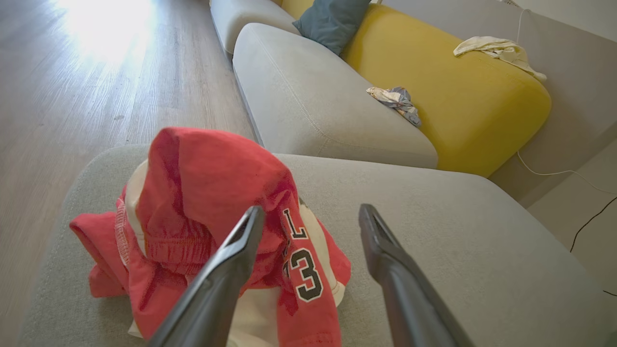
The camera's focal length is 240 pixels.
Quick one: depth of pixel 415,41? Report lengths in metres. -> 0.983 meters
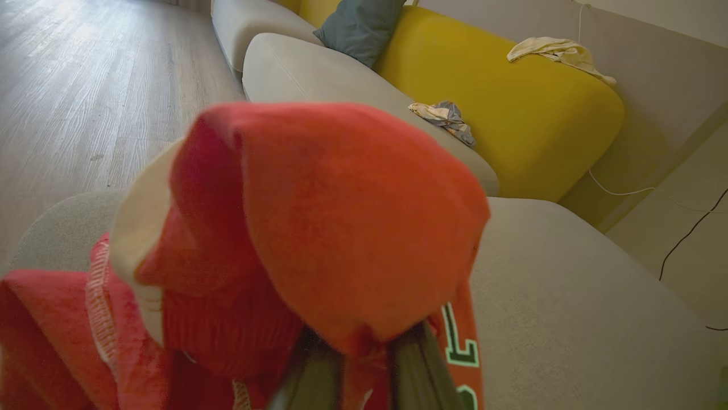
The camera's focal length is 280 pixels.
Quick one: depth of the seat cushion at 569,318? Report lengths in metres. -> 0.353 meters
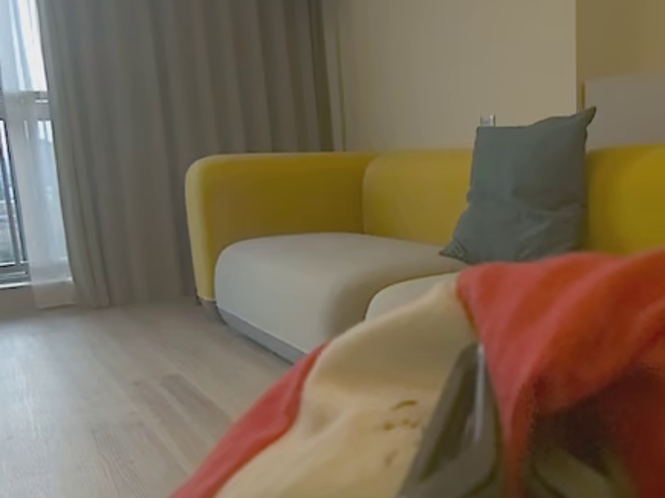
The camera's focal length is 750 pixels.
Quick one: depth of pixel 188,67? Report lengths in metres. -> 3.567 meters
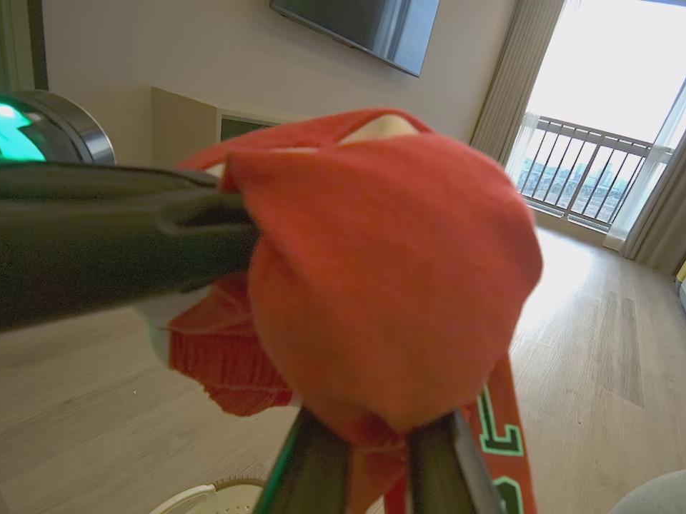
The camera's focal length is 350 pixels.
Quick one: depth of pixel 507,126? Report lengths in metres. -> 3.074 meters
